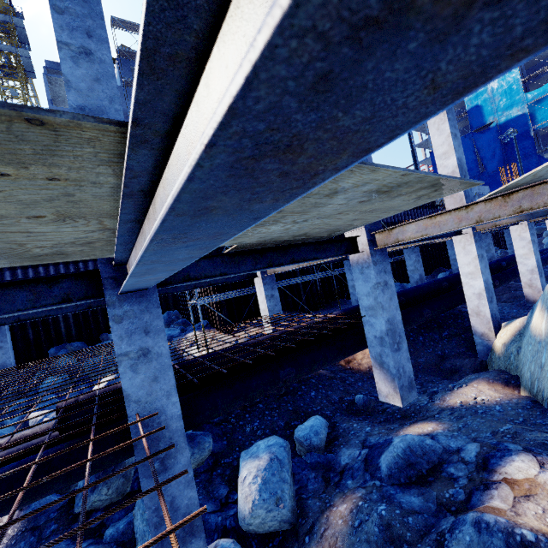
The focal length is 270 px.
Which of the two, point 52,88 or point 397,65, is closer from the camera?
point 397,65

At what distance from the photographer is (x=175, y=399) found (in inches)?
143

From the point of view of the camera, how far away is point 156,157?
1072 millimetres

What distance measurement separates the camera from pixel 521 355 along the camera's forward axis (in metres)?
7.25

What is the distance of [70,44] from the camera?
11.5 feet

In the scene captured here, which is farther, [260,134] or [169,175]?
[169,175]

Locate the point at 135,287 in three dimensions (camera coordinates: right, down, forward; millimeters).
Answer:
(-1392, 134, 2758)

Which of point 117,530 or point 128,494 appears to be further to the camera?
point 128,494

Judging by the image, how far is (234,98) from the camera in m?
0.30

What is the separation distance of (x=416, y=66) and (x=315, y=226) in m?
3.39

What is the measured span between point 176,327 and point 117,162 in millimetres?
16328

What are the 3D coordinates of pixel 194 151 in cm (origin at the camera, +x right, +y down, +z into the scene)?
(-12, -19, 43)

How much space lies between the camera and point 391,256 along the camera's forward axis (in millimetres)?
21688

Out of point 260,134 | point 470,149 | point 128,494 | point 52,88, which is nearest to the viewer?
point 260,134

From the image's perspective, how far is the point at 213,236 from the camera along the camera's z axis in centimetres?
102

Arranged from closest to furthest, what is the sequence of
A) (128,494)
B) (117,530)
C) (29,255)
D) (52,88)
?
(29,255) < (117,530) < (128,494) < (52,88)

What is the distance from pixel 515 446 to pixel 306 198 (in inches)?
204

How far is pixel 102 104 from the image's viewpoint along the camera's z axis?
3.62 m

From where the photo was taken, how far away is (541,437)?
443cm

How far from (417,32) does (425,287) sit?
12552 mm

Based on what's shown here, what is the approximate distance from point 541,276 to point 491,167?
51561 millimetres

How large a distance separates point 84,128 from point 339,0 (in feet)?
3.09

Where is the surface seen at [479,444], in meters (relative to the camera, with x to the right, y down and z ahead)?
(3.29, 2.73, 4.38)
